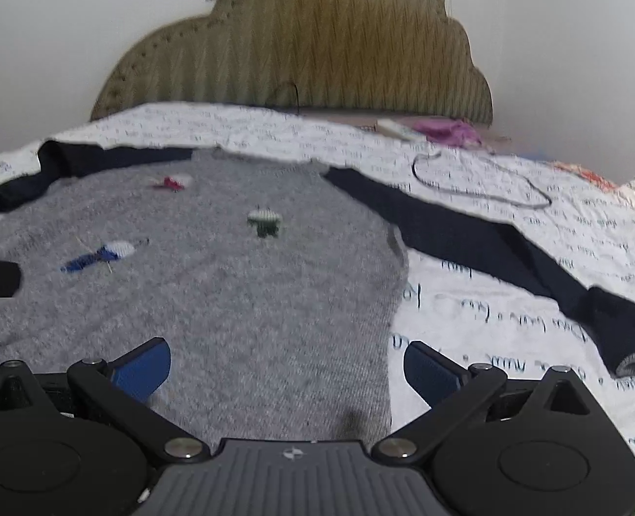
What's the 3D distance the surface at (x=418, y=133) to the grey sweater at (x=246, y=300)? 980 mm or so.
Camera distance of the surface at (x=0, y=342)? That's 164 mm.
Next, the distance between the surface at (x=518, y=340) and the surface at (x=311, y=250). That's roughly 194 mm.
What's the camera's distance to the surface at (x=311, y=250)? Looks like 324 mm.
